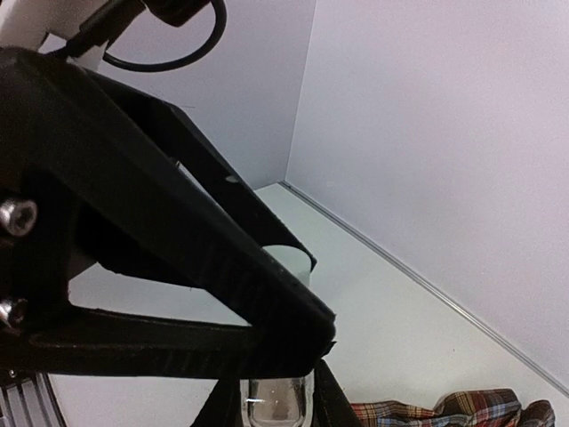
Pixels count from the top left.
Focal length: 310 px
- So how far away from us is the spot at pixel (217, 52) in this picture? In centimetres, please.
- Somewhere near 58.3 centimetres.
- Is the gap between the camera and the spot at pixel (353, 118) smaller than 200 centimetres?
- yes
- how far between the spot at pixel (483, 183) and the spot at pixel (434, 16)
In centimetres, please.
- Best guess: 35.2 centimetres.
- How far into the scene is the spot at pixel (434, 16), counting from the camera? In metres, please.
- Maybe 0.473 metres.
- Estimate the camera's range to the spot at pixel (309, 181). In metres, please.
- I'd say 0.885 metres.
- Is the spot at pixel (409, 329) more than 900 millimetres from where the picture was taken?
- no
